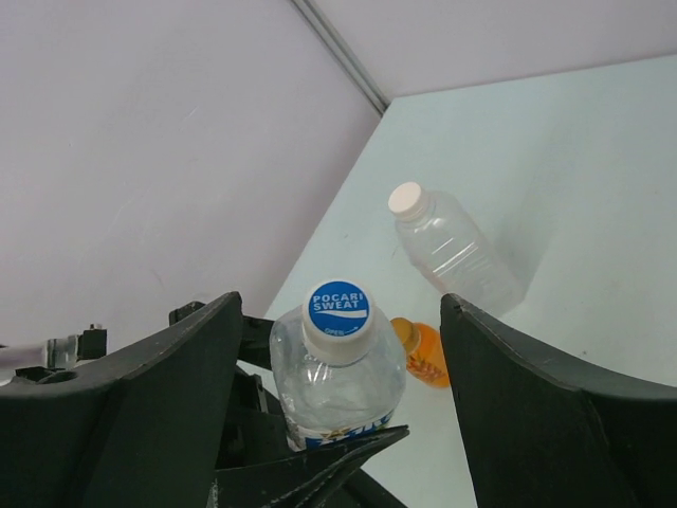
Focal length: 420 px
To describe the white cap at <336, 311> compared to the large bottle at <336, 354> in real life, which word is inaccurate, smaller or bigger?
Bigger

Would a sticker reading 'bigger of the pair' be misplaced if it went on the white cap at <336, 311> rather than the large bottle at <336, 354>?
Yes

